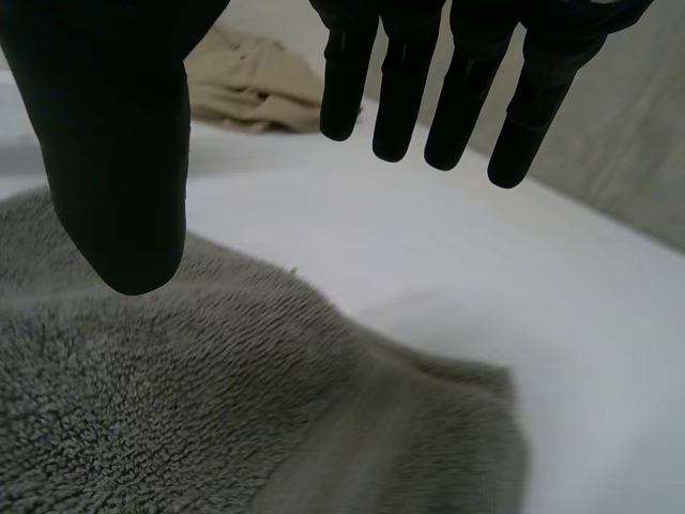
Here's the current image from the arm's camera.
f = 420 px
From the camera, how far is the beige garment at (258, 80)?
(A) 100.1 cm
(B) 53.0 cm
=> B
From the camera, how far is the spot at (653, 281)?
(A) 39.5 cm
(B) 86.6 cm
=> A
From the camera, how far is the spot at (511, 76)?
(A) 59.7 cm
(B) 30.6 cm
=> A
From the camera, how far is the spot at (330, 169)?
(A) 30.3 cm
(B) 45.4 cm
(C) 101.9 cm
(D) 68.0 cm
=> B
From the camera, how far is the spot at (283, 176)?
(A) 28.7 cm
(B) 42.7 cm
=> B
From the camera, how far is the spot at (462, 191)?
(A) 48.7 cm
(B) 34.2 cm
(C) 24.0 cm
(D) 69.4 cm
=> A
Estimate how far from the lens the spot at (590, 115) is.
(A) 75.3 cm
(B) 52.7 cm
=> B
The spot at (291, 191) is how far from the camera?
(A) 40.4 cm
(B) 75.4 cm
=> A
